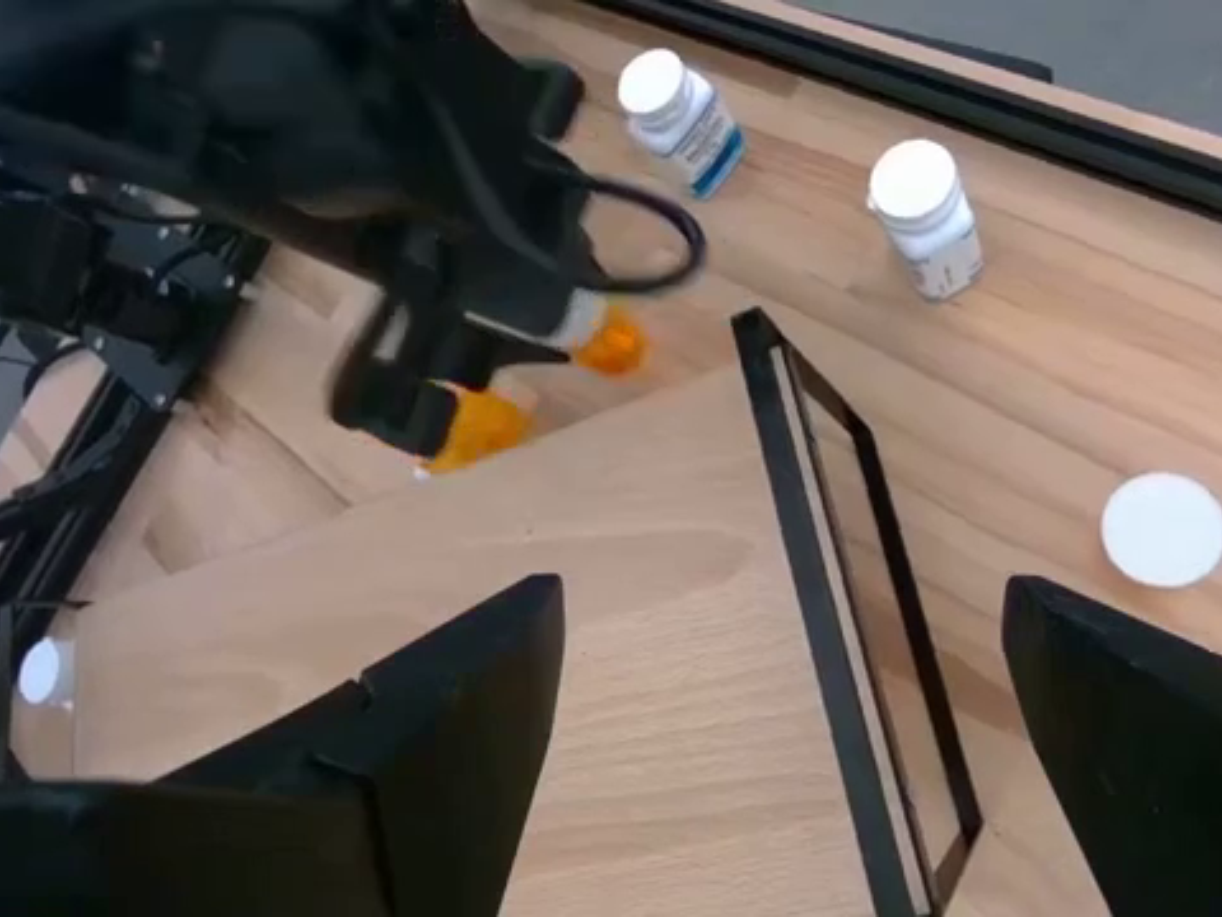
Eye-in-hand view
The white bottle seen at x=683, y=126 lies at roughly 0.46 m from the camera.
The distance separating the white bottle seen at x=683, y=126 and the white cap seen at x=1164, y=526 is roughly 0.32 m.
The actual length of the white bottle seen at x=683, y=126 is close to 0.09 m.
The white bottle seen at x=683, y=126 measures 0.05 m across.
